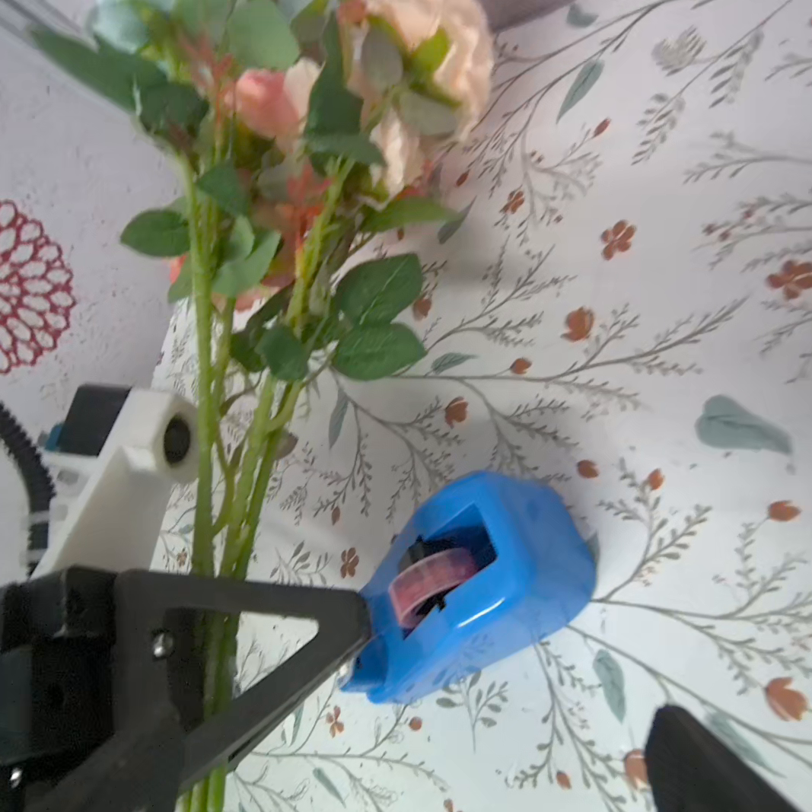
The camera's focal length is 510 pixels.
If you want to line up with the blue tape dispenser, is it a left or a right move? Use a full sentence. To line up with the blue tape dispenser, the gripper must shift right.
what is distance of the blue tape dispenser to the camera
Use a full sentence. Measured from the camera, the blue tape dispenser is 7.3 inches away.
